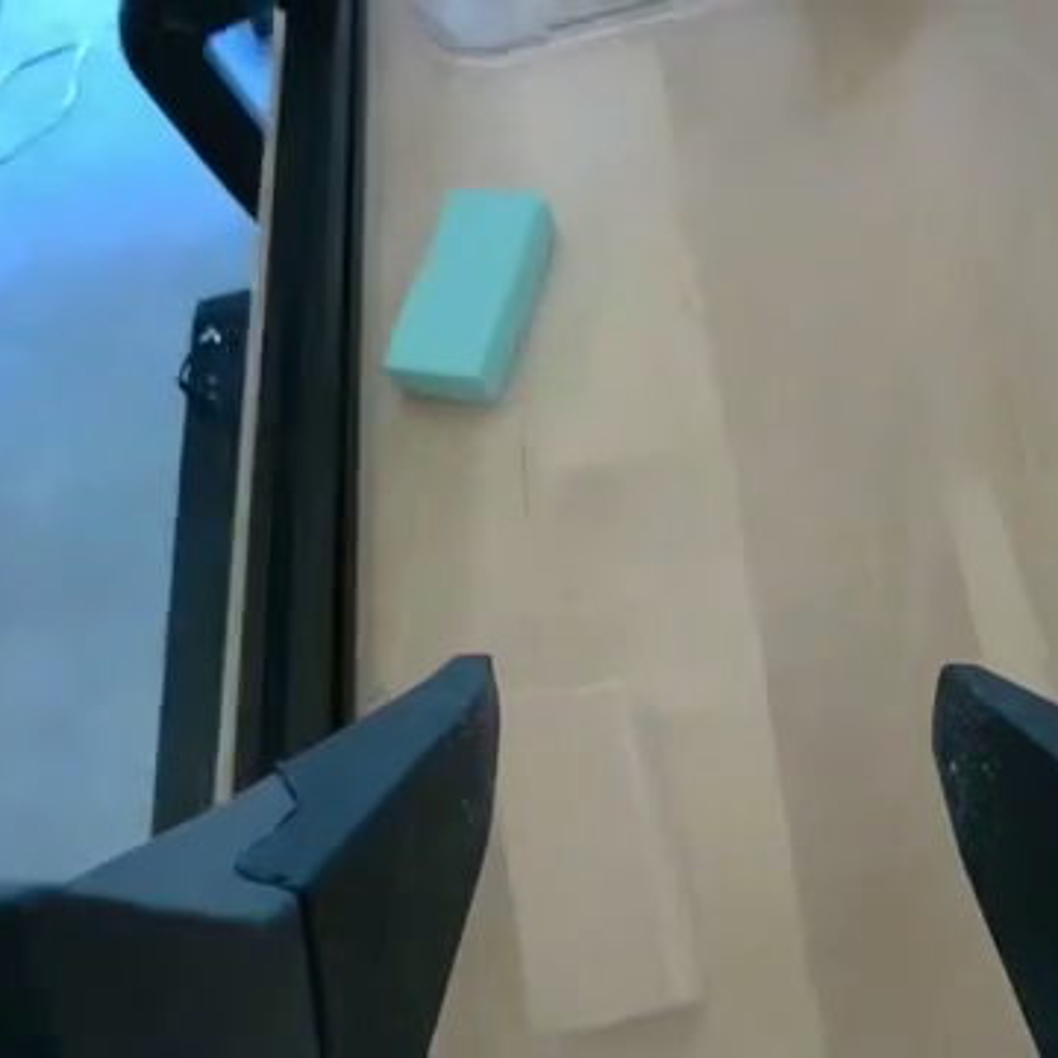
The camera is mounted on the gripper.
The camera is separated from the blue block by 25.0 centimeters.
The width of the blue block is 3.1 centimeters.
